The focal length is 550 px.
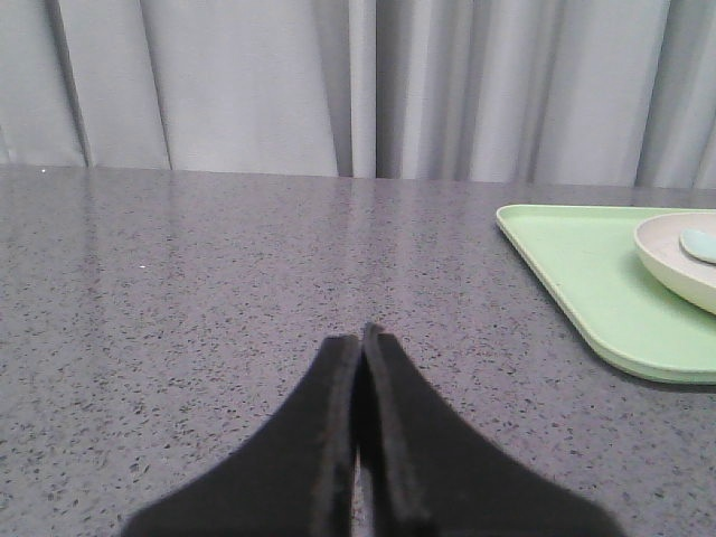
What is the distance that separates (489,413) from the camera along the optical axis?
0.250 metres

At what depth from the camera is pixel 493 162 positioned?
2.128 ft

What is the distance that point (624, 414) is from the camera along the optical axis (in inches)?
9.98

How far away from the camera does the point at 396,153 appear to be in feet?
2.166

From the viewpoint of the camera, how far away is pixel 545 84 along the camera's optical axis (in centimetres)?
64.4

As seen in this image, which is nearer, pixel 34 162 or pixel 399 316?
pixel 399 316

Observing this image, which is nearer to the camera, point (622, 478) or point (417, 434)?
point (417, 434)

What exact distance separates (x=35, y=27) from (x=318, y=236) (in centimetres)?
39.5

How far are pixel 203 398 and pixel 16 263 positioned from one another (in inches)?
8.75

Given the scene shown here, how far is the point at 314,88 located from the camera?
0.611m

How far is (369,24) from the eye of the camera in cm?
58.9

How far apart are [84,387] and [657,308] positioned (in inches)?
12.99

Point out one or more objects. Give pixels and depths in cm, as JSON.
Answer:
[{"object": "tray", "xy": [581, 280], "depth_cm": 38.5}]

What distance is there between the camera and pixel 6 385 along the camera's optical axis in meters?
0.260

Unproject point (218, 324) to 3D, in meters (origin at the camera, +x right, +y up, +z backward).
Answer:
(-0.081, -0.047, -0.317)

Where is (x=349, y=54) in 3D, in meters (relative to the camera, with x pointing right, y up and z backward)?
(-0.010, 0.214, -0.621)

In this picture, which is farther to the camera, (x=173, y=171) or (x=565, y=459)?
(x=173, y=171)

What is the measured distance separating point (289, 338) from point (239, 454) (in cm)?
23.6
